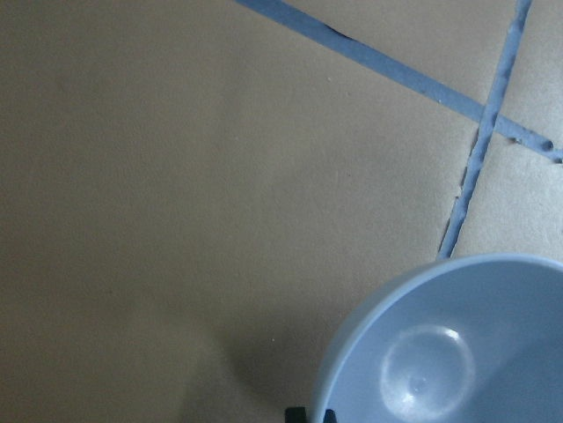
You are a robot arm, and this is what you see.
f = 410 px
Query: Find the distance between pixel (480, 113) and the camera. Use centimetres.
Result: 22.8 centimetres
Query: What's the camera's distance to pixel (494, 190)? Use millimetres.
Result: 234 millimetres
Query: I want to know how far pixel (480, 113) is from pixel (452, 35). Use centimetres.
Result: 4.5 centimetres
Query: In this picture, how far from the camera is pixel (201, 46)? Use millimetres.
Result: 179 millimetres
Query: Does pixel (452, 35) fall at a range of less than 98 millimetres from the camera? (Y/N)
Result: N
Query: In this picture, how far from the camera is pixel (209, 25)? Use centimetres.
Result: 18.0 centimetres
